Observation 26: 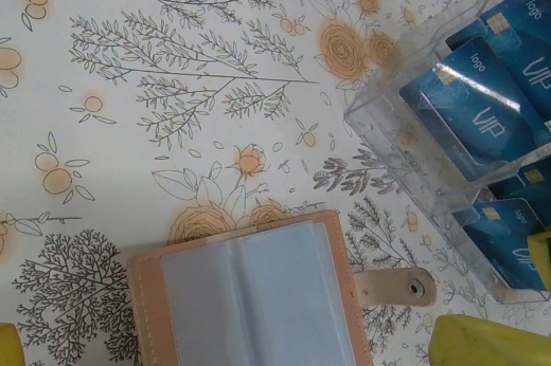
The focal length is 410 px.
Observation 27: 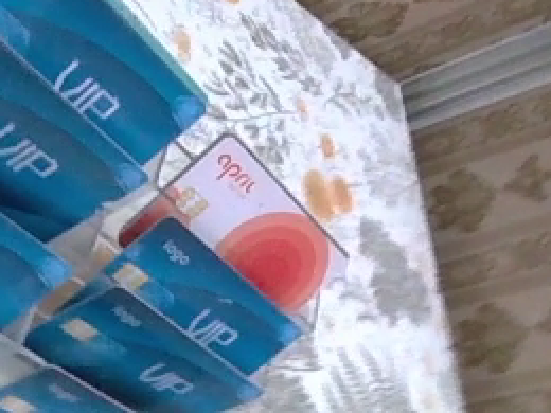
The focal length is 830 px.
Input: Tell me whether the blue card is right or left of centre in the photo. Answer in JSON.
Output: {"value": "left"}
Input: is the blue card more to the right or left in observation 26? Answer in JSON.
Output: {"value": "right"}
